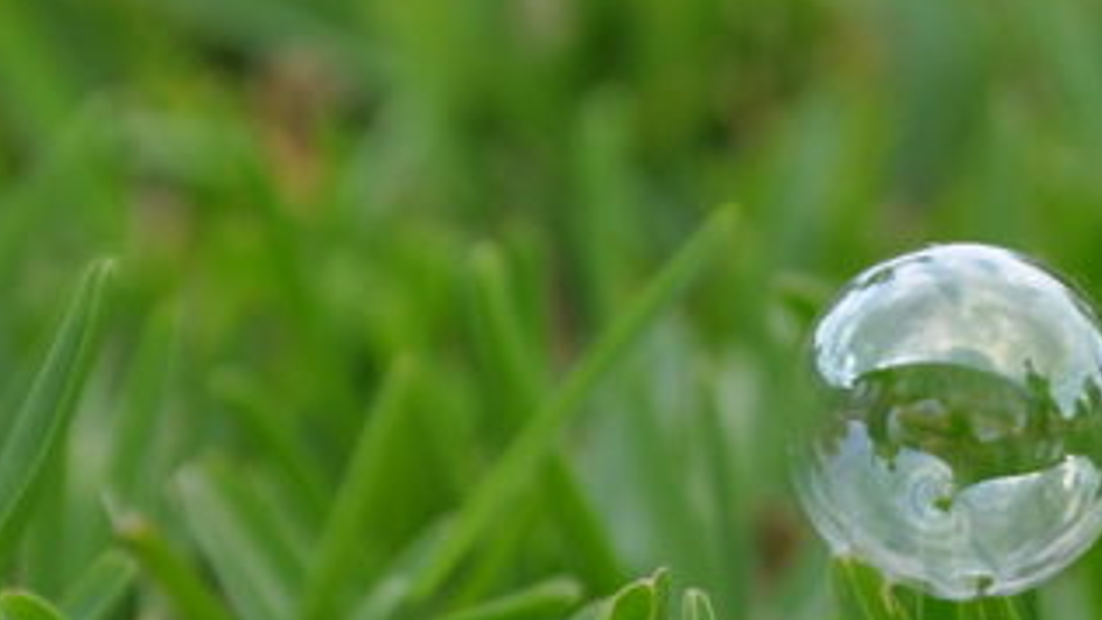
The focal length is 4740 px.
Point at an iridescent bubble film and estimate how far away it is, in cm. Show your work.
Location: (963, 422)
Endpoints: (949, 246), (977, 593)
Span in the image = √((977 − 949)² + (593 − 246)²) = 348 px
Physical span ≈ 3.0 cm
Depth = focal length × physical span / span in the image = 4740 × 3.0 / 348 = 40.9 cm
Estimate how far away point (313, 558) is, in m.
0.51
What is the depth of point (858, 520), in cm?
41.0
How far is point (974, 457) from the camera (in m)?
0.41
